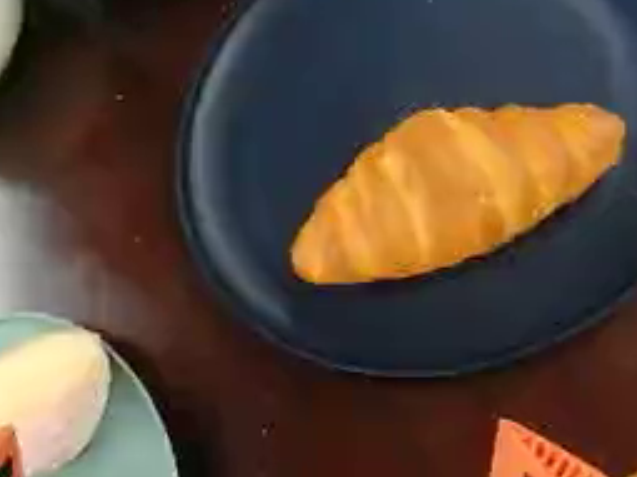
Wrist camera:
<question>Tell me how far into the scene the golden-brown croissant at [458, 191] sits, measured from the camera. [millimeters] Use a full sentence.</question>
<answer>The camera sees the golden-brown croissant at [458, 191] at a depth of 239 mm.</answer>
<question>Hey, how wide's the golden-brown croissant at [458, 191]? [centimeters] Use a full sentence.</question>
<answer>The estimated width of the golden-brown croissant at [458, 191] is 6.5 cm.</answer>
